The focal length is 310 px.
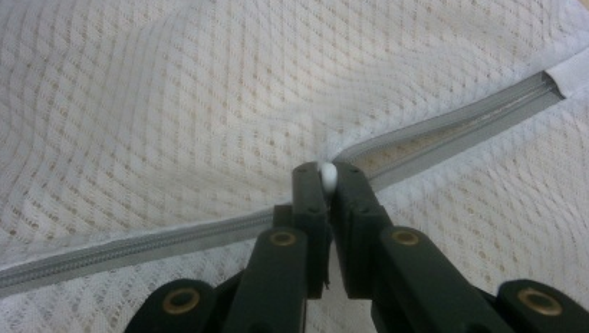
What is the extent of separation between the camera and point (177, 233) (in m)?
0.108

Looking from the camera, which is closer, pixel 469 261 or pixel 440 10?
pixel 469 261

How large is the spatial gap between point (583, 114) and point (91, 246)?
218 millimetres

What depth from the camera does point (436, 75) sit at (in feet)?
0.475

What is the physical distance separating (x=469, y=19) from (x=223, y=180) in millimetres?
151

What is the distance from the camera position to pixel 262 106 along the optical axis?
0.136 metres

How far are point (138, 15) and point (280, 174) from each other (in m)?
0.117

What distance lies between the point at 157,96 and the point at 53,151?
50 mm

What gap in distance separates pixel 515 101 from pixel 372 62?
69mm

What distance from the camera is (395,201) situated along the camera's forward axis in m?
0.124

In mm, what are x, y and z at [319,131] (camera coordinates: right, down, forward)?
(10, -14, 129)

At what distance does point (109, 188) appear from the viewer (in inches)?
4.52

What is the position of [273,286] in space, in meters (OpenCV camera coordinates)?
(-0.004, 0.021, 0.054)

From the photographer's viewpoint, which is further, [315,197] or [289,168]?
[289,168]

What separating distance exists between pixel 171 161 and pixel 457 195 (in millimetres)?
114

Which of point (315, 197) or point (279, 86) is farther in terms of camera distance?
point (279, 86)

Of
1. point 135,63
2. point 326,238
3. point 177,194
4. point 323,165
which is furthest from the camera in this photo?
point 135,63

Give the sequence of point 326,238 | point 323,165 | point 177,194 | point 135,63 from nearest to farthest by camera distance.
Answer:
point 326,238 → point 323,165 → point 177,194 → point 135,63

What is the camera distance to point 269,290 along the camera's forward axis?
5.3cm

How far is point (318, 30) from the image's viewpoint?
0.532 ft

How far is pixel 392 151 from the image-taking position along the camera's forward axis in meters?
0.129

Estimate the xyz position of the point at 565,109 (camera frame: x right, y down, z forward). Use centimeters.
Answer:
(13.0, -2.7, 14.8)

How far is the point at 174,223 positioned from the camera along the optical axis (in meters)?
0.112
